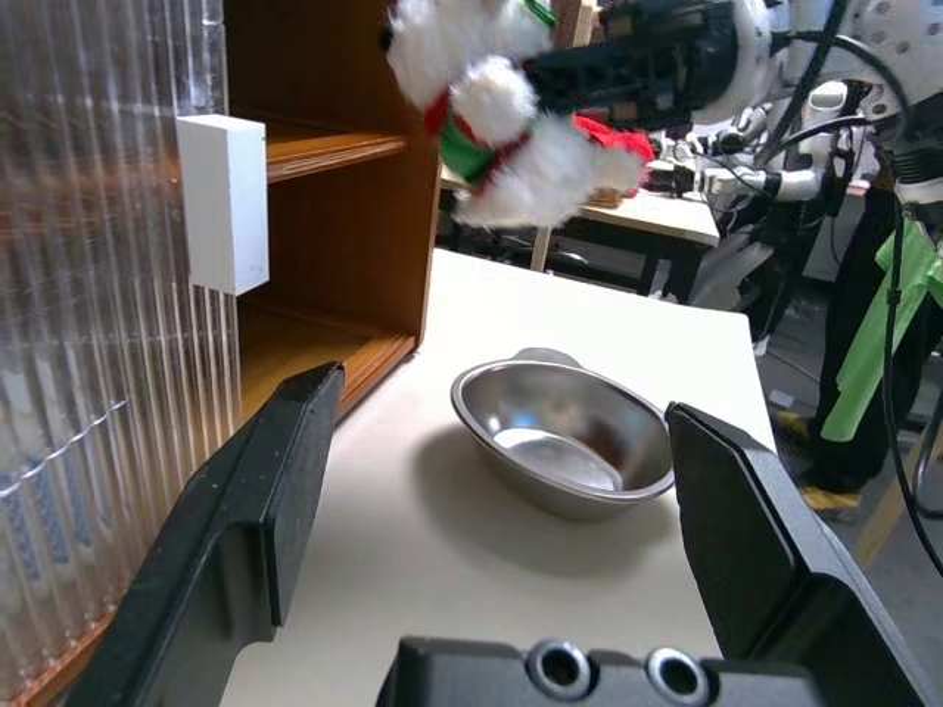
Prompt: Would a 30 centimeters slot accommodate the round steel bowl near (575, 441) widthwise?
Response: Yep

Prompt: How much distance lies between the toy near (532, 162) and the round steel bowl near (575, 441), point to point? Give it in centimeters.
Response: It comes to 22.8 centimeters.

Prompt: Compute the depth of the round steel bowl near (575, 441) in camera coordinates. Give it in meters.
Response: Depth: 0.416 meters.

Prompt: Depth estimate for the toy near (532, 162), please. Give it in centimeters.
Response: It's 24.5 centimeters away.

